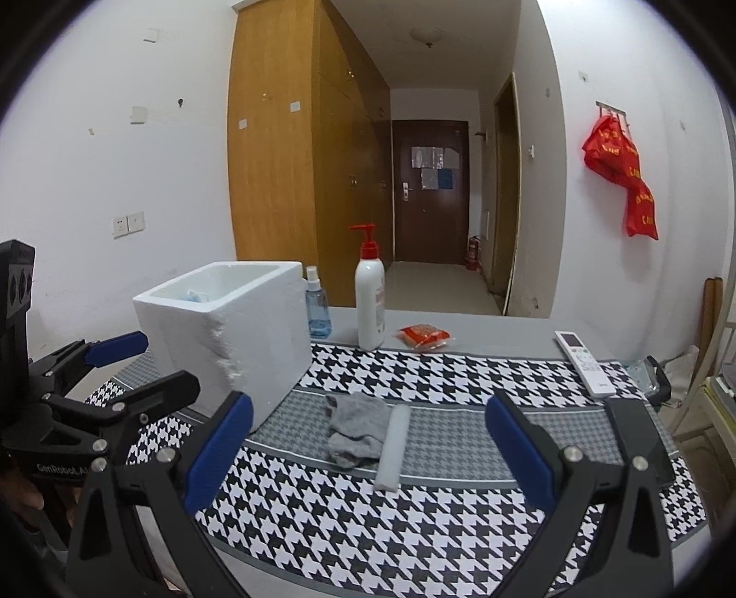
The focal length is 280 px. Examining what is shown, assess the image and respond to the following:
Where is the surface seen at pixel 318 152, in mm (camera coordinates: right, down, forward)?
(-275, -875, 1348)

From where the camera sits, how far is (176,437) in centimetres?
26.9

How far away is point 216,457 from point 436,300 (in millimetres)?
2652

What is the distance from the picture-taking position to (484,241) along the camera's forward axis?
3203 millimetres

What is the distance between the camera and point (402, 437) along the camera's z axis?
0.273m

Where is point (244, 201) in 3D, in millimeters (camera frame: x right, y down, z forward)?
(-748, -674, 1490)

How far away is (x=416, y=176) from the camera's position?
3.452m

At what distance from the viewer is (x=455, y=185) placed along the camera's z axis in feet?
11.056

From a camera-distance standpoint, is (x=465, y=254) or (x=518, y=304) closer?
(x=518, y=304)

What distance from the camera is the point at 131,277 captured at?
913 millimetres

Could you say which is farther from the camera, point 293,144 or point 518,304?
point 518,304

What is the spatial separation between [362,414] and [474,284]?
3019 millimetres

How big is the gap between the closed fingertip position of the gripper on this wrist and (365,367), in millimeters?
295

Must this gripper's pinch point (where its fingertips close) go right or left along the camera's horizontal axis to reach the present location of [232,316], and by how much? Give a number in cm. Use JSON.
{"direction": "left", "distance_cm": 13.2}

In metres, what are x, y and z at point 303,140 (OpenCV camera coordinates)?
(-0.347, -0.918, 1.271)

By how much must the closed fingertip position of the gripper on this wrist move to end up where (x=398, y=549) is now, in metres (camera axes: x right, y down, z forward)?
(0.023, 0.156, 0.040)

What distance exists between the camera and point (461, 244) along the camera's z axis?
366.8 centimetres

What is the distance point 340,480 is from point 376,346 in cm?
25.1

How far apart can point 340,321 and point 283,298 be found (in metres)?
0.242

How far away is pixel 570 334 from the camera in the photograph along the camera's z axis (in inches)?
17.21

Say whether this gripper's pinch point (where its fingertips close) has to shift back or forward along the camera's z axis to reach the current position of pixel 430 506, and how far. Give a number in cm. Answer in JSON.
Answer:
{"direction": "forward", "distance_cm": 7.8}

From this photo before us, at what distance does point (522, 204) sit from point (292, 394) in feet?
6.429

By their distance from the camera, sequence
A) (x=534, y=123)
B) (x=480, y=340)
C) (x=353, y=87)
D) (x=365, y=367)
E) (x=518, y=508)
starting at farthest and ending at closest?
(x=353, y=87), (x=534, y=123), (x=480, y=340), (x=365, y=367), (x=518, y=508)

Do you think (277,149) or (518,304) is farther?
(518,304)

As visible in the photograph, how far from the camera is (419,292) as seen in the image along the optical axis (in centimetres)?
284.2

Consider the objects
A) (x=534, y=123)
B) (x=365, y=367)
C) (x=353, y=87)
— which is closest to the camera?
(x=365, y=367)

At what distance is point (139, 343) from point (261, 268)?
0.226m
